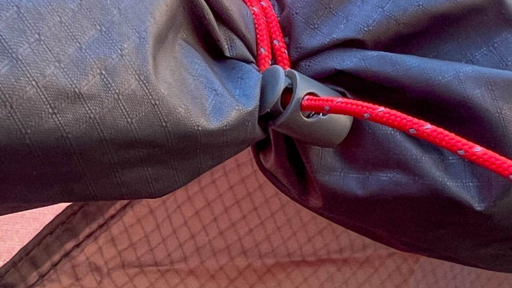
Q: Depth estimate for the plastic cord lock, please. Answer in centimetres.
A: 22.3 centimetres.
